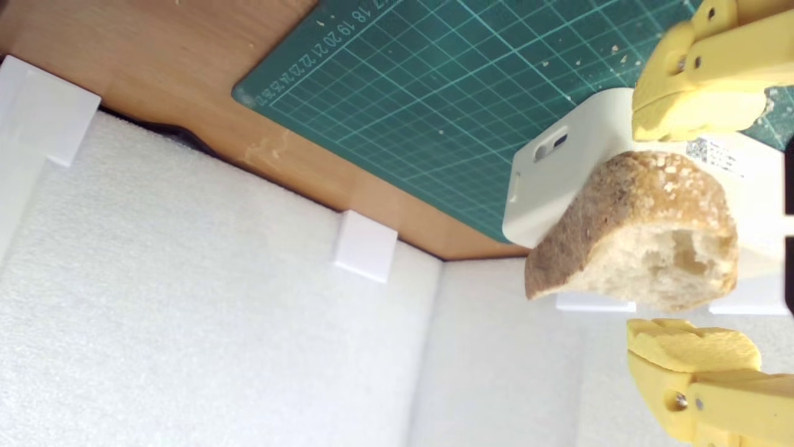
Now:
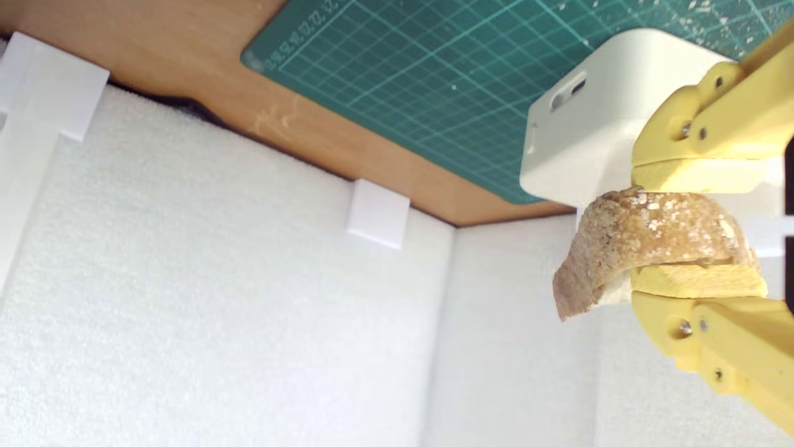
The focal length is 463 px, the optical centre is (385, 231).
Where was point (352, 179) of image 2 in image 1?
[341, 210]
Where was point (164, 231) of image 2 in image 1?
[146, 260]
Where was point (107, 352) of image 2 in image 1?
[80, 383]
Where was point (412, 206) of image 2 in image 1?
[399, 239]
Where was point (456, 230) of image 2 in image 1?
[443, 263]
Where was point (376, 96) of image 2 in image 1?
[365, 135]
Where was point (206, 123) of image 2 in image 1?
[195, 152]
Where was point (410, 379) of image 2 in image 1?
[392, 416]
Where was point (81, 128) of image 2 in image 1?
[69, 153]
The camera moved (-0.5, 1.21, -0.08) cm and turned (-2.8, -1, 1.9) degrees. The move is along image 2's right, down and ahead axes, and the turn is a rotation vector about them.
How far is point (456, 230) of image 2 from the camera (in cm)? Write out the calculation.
In image 1: (443, 263)
Lens distortion: small
With the camera's turn undone = (443, 263) rotated by (2.8, 1, -1.9) degrees = (452, 238)
Disparity in y = 238 - 230 = 8 px, too small to triangulate
Depth by eye ≈ 62.2 cm
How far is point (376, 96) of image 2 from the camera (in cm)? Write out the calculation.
In image 1: (365, 135)
Lens distortion: small
With the camera's turn undone = (365, 135) rotated by (2.8, 1, -1.9) degrees = (369, 112)
Disparity in y = 112 - 96 = 16 px
Pixels from centre = 112 - 231 = -119 px
Depth = (focal length × move down - pixels from centre × move ahead) / disparity = (463 × 1.21 - (-119) × (-0.08)) / 16 = (560.23 - 9.52) / 16 = 550.71 / 16 = 34.4 cm
